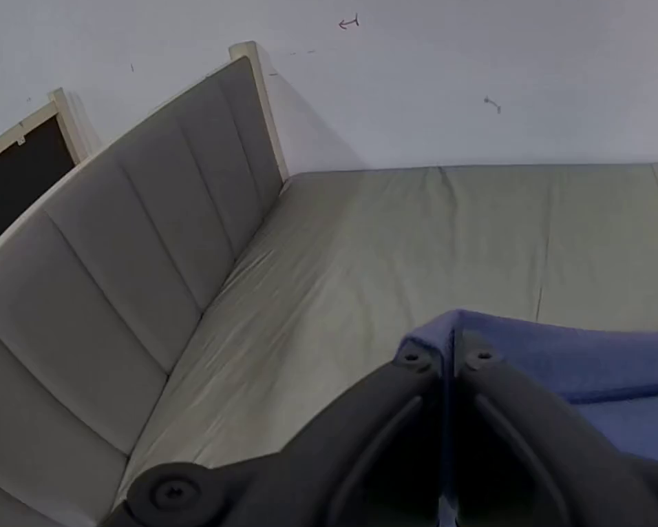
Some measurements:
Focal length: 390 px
Could you estimate how far point <229, 472> is from the camera? No need to be exact. 3 in
How far is point <519, 71> from where the picture was taken? No need to be exact. 29 in
When you look at this photo, can you tell me which of the two, point <210, 384> or point <195, 461>, is positioned farther away from the camera that took it? point <210, 384>
How far does the camera sit from point <173, 413>? No need to be exact. 25 in
